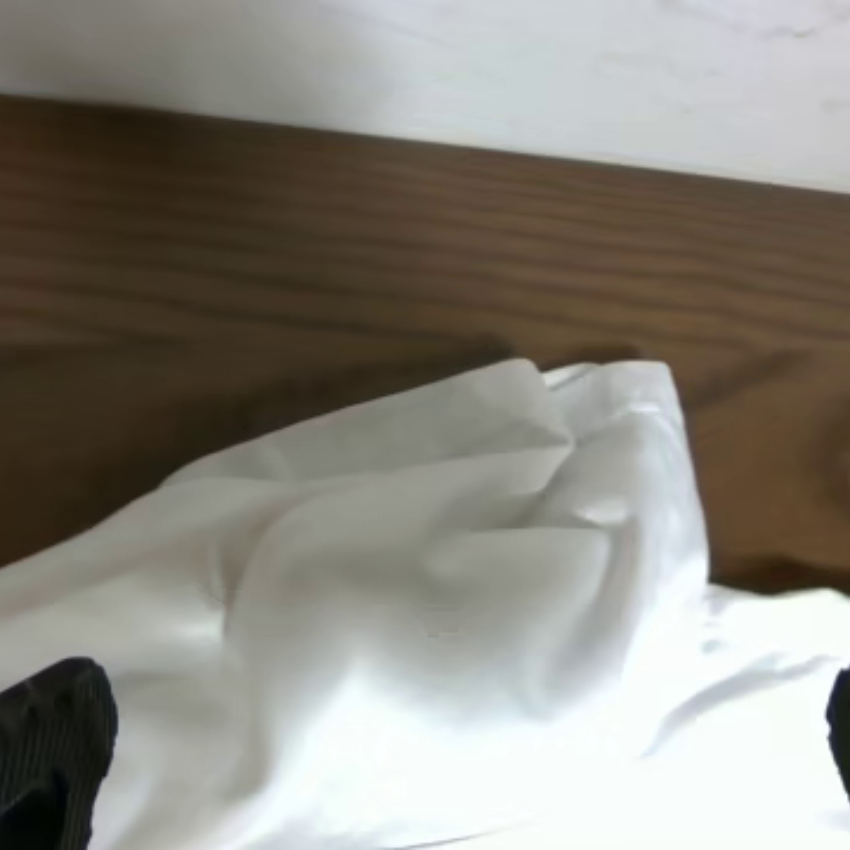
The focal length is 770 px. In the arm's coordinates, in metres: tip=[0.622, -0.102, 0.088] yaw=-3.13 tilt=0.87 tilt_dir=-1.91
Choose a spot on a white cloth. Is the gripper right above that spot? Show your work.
White cloth: pixel (426, 650)
Where the gripper would land: (350, 698)
Offset right in the image ~ 0.014 m
Offset up in the image ~ 0.010 m
Image right, in the arm's axes = (cos(yaw), sin(yaw)) = (cos(-3.13), sin(-3.13)) = (-1.000, -0.012)
Image up, in the arm's axes = (-sin(yaw), cos(yaw)) = (0.012, -1.000)
Move = offset right * image right + offset up * image up = 0.014 * (-1.000, -0.012) + 0.010 * (0.012, -1.000) = (-0.014, -0.010) m
New position = tip + move = (0.622, -0.102) + (-0.014, -0.010) = (0.608, -0.112) m
Length of the move = sqrt((-0.014)**2 + (-0.010)**2) = 0.017 m
Lined up (within 0.02 m)? 0.017 < 0.02, so yes
